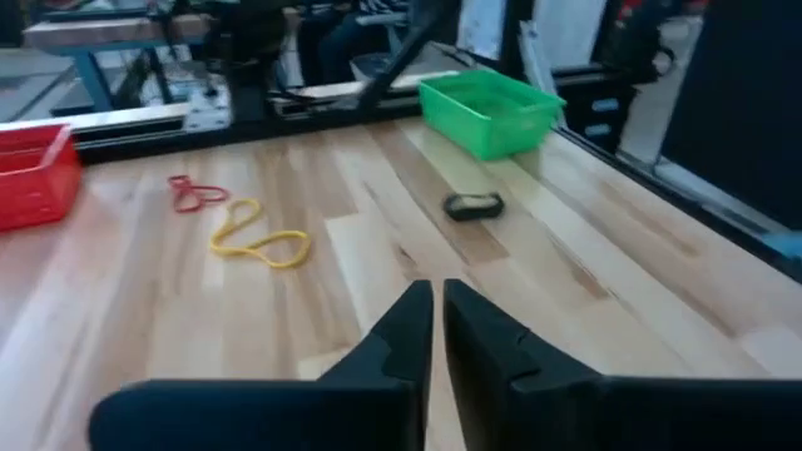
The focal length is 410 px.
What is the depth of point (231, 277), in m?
0.310
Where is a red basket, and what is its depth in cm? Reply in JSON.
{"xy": [26, 198], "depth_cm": 34.8}
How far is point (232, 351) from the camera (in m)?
0.256
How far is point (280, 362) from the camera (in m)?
0.248
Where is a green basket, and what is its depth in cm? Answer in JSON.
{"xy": [508, 129], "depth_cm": 43.7}
